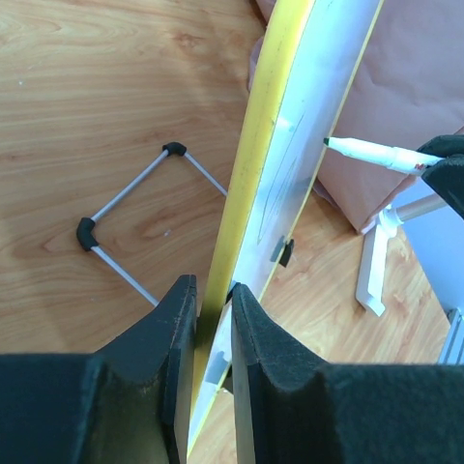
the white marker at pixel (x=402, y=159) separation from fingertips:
4.0 in
